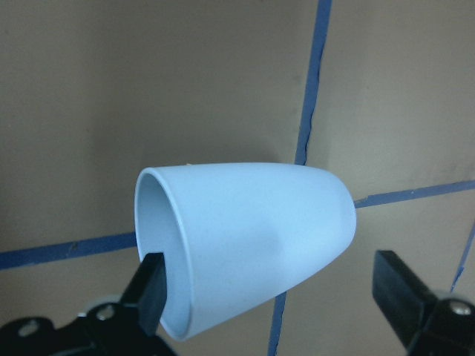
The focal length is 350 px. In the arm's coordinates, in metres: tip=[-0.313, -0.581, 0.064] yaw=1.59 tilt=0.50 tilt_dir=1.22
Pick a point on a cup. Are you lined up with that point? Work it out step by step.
Cup: pixel (243, 231)
Spot straight below the gripper: (268, 260)
Offset right in the picture ≈ -0.015 m
Offset up in the picture ≈ 0.021 m
Picture right, in the arm's axes = (cos(yaw), sin(yaw)) = (cos(1.59), sin(1.59)) = (-0.019, 1.000)
Picture up, in the arm's axes = (-sin(yaw), cos(yaw)) = (-1.000, -0.019)
Move = offset right * picture right + offset up * picture up = -0.015 * (-0.019, 1.000) + 0.021 * (-1.000, -0.019) = (-0.021, -0.015) m
New position = tip + move = (-0.313, -0.581) + (-0.021, -0.015) = (-0.334, -0.596) m
Length of the move = sqrt((-0.021)^2 + (-0.015)^2) = 0.026 m
Lined up (within 0.02 m)? 0.026 >= 0.02, so no
